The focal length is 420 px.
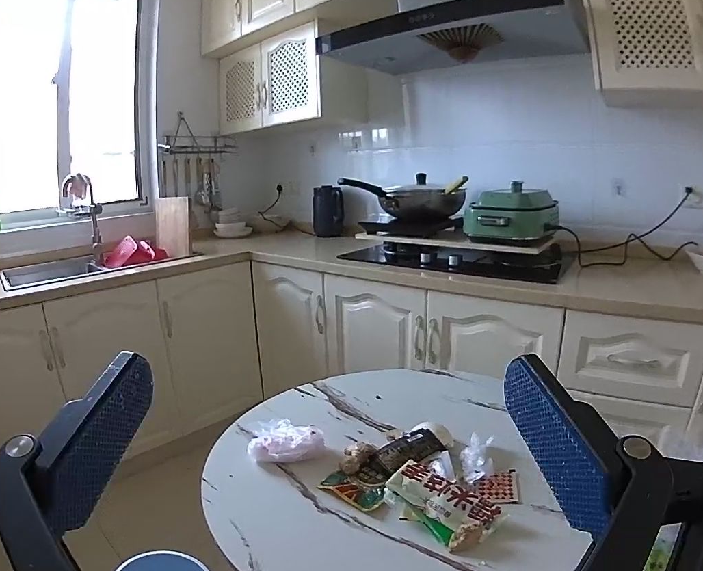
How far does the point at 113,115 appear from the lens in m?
1.737

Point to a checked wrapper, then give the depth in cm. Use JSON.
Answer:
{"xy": [501, 487], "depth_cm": 46.6}

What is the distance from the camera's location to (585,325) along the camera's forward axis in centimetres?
92.0

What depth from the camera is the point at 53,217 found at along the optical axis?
1.549 meters

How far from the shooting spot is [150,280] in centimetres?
134.5

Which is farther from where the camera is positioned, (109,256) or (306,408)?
(109,256)

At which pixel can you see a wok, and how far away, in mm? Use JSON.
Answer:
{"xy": [419, 200], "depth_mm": 1340}

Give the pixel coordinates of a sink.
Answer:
(50,271)

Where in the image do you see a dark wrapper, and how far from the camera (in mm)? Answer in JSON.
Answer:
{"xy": [403, 453], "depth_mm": 521}

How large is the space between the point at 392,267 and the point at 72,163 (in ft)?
5.059

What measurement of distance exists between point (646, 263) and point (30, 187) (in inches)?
96.61

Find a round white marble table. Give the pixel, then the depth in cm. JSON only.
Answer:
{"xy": [330, 547], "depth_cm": 39.6}

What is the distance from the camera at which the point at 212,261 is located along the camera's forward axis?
5.046ft

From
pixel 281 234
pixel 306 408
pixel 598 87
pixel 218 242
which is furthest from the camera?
pixel 281 234

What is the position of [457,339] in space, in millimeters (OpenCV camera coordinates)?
(296, 155, 1160)

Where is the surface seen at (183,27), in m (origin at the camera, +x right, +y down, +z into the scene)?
(-0.886, -1.351, 1.813)

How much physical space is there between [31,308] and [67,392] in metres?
0.314

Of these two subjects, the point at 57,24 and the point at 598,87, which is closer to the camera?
the point at 598,87

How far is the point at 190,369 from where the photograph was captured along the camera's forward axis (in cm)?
153.4

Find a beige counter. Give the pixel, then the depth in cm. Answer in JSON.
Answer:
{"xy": [638, 290], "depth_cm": 90.3}

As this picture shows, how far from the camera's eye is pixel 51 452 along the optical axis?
0.067 m

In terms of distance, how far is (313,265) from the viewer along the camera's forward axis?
1.452 metres

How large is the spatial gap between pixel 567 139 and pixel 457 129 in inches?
18.13
